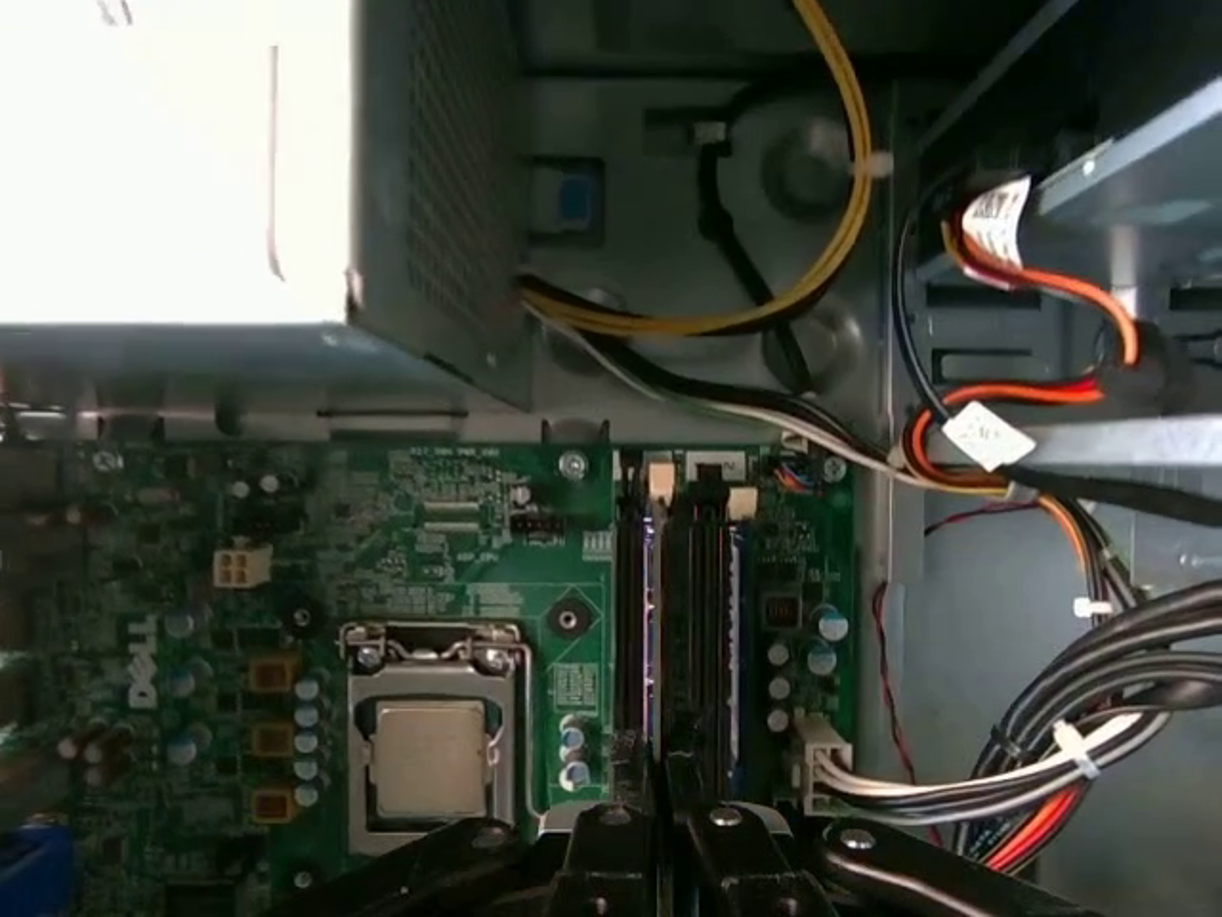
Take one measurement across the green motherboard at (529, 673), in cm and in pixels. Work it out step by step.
Physical span: about 22.9 cm
Endpoints: (43, 681), (854, 669)
Span in the image = sqrt((854 - 43)^2 + (681 - 669)^2) = 811 px
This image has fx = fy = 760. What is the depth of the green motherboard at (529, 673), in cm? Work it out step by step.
Depth = focal length * physical span / span in the image = 760 * 22.9 / 811 = 21.5 cm
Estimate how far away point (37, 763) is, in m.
0.21
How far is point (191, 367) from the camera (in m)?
0.12
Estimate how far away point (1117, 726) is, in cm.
15.6
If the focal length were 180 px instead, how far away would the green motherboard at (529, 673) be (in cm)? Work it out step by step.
Depth = focal length * physical span / span in the image = 180 * 22.9 / 811 = 5.1 cm
